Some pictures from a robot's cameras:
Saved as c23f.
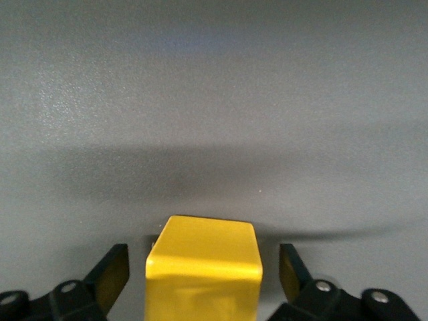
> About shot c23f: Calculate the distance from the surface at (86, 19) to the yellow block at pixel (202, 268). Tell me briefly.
Somewhere around 5.5 in.
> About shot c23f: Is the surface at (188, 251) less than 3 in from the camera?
no
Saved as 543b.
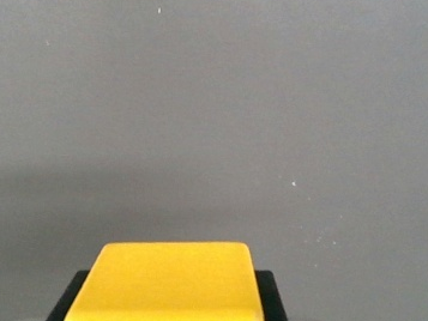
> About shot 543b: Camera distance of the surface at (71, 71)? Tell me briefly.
The camera is 18.8 in from the surface at (71, 71).
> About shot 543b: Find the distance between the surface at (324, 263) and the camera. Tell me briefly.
Around 21.4 in.
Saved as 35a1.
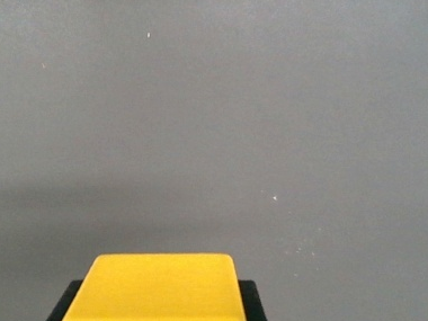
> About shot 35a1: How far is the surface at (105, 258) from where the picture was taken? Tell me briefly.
Estimated at 5.9 in.
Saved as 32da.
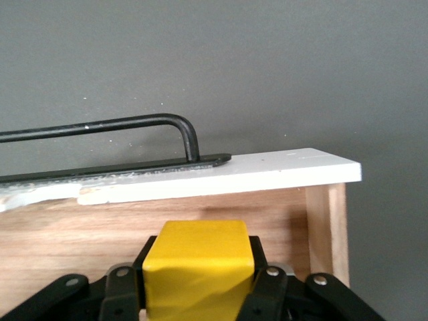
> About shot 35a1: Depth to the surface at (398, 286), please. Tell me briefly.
The camera is 21.8 in from the surface at (398, 286).
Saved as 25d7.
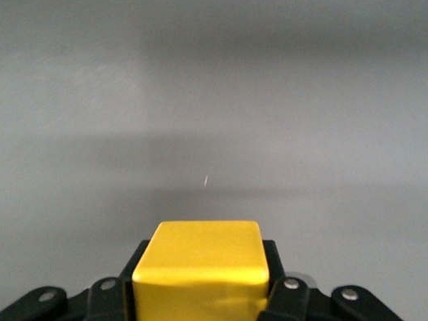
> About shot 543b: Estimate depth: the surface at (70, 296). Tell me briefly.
Roughly 5.5 in from the viewpoint.
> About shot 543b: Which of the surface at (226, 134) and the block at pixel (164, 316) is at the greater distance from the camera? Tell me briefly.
It would be the surface at (226, 134).
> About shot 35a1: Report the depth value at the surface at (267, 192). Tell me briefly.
20.3 in.
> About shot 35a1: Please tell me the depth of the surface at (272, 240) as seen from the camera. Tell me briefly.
It's about 20.8 in away.
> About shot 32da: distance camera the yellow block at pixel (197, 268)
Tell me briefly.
Depth: 4.4 in.
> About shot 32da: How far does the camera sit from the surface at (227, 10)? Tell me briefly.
Roughly 11.0 in.
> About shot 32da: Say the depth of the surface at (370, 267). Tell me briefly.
Maybe 12.7 in.
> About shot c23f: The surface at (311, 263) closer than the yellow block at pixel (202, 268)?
no
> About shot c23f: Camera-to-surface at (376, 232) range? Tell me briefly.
Close to 5.9 in.
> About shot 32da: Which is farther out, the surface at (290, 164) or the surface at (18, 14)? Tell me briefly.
That's the surface at (18, 14).
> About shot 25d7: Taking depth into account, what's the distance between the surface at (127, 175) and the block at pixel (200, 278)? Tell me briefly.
It's about 9.4 in.
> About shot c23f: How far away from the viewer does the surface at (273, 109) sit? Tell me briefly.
It's 5.6 in away.
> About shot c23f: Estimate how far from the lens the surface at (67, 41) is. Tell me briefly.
Maybe 5.5 in.
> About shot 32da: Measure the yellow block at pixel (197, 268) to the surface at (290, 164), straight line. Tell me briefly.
Straight line: 2.7 in.
